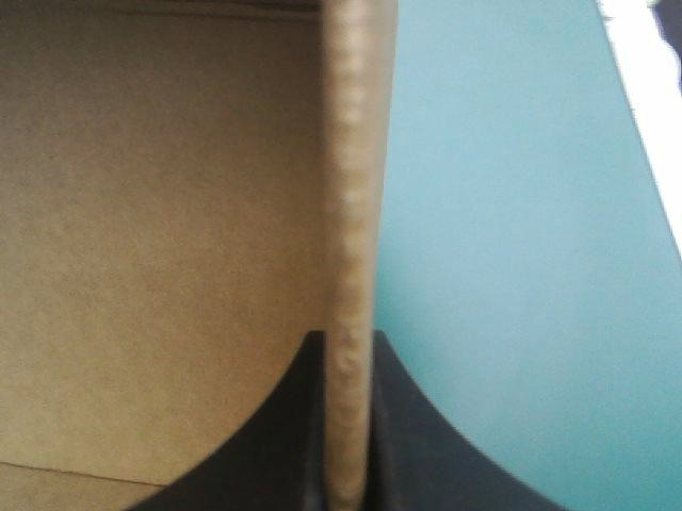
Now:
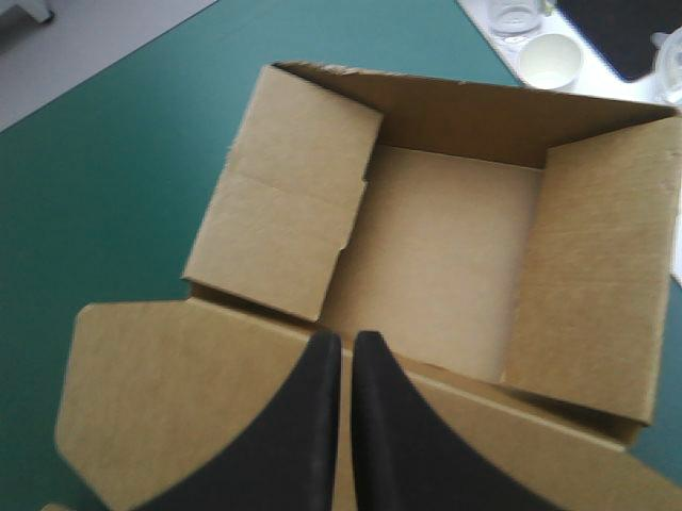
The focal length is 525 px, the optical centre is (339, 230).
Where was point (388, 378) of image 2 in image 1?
on the gripper
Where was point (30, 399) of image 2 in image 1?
out of view
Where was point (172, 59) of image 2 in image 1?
out of view
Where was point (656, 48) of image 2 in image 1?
out of view
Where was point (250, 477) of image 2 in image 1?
on the gripper
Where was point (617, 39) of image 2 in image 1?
out of view
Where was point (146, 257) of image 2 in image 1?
hidden
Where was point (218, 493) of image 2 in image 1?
on the gripper
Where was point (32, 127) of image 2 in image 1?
out of view
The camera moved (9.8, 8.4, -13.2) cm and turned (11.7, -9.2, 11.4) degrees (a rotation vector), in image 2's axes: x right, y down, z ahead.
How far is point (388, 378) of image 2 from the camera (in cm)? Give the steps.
Same point in image 1: it moves with the camera, so can't triangulate
Depth ≈ 9.5 cm
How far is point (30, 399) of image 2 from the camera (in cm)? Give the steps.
Same point in image 1: out of view, so can't triangulate
Depth ≈ 50.0 cm
